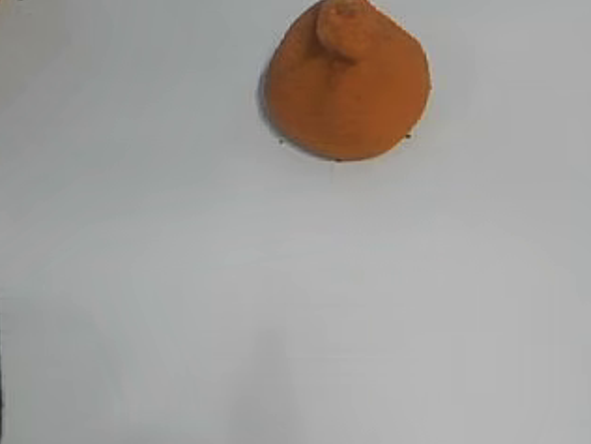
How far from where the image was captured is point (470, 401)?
385 mm

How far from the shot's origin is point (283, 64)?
0.472m

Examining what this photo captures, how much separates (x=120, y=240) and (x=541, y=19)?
256mm

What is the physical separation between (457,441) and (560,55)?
0.224 meters

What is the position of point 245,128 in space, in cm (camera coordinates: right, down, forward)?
(-2.5, -4.7, 48.4)

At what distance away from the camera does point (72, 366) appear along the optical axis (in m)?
0.411

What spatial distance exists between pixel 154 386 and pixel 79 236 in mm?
89

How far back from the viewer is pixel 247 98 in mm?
497

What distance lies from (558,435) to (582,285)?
70mm

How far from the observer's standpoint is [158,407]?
396mm

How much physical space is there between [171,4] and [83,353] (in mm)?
225

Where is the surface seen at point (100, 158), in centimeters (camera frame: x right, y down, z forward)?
(-9.7, -3.2, 48.0)

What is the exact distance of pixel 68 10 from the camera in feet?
1.812

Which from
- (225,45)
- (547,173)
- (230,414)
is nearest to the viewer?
(230,414)

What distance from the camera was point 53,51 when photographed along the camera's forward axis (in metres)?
0.532

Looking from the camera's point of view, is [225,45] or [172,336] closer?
[172,336]

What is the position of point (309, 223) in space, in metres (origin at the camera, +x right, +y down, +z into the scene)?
(0.006, 0.001, 0.445)

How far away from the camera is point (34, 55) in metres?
0.531

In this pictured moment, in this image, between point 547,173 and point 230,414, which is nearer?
point 230,414

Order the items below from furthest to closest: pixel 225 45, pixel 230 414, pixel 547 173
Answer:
pixel 225 45 → pixel 547 173 → pixel 230 414

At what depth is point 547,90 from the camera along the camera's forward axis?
0.483 meters

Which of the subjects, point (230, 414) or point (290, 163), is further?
point (290, 163)

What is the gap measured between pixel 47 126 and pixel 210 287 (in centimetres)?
13.7
